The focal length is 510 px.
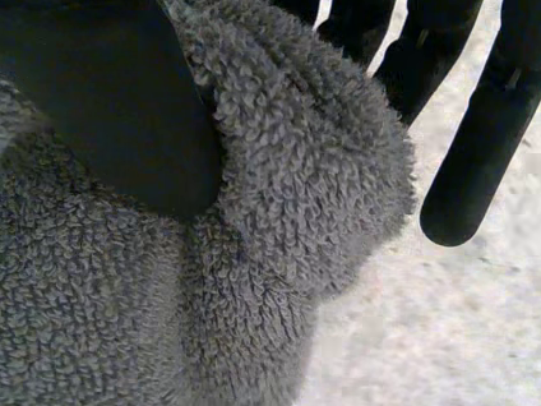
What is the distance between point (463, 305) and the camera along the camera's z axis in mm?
526

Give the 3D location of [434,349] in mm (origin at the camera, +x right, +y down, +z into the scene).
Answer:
(177, 158, 527)

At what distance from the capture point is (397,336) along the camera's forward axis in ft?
1.79

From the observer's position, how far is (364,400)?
54.2cm

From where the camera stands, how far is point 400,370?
535mm

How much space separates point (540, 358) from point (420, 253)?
0.16 meters

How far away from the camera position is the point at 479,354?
50.9cm

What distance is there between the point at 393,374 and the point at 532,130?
12.20 inches

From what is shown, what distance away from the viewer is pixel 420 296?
1.792 ft

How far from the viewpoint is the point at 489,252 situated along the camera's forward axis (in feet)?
1.74

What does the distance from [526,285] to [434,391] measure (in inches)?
5.83

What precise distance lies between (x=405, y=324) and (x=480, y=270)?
0.332ft

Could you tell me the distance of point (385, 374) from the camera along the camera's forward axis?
540mm

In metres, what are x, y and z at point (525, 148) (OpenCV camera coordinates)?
(0.281, -0.060, 0.543)
